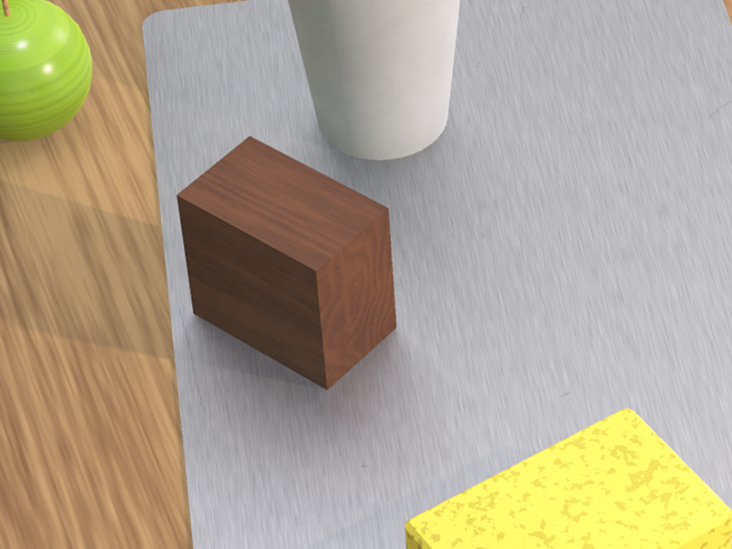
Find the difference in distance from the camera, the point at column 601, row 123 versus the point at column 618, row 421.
about 17.6 centimetres

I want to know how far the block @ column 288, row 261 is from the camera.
about 105.5 centimetres

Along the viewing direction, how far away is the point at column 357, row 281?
about 107.4 centimetres

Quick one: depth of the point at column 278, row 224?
about 106.6 centimetres

